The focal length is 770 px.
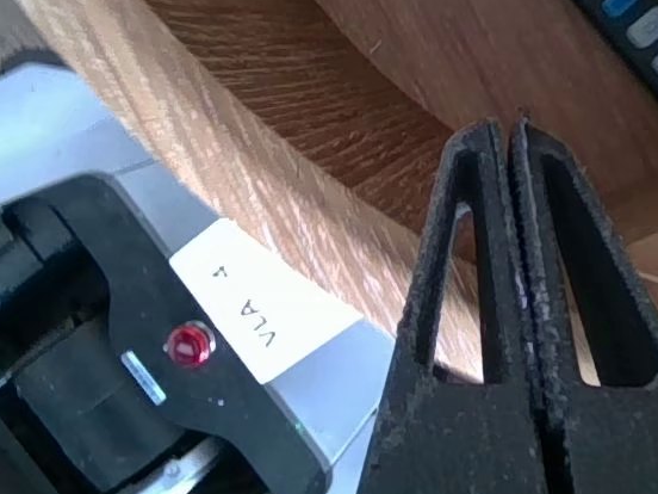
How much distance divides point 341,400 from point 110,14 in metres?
0.445

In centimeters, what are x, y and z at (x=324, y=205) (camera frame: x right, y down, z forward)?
(0.0, -0.7, 13.2)

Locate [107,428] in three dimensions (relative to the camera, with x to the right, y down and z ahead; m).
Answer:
(-0.166, 0.137, 0.630)

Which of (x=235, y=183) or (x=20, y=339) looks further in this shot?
(x=20, y=339)

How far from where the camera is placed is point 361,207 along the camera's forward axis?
13.3 centimetres

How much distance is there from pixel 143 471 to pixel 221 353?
160mm

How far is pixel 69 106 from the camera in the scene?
538 mm

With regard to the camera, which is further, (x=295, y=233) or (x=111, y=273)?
(x=111, y=273)

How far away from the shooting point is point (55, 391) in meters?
0.634

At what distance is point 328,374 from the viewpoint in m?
0.545

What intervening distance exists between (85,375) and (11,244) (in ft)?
0.370

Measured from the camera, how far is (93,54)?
5.09 inches

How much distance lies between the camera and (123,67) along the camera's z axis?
0.423 ft

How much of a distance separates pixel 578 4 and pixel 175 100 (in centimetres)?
11.8

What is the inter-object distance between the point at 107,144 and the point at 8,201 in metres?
0.091

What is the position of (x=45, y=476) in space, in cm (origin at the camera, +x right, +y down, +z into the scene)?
(-21.6, 17.6, 64.8)

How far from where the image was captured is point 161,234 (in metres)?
0.549

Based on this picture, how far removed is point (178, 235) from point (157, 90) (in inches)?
16.76

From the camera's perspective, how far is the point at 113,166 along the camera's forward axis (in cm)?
54.6

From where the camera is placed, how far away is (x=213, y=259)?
1.786ft
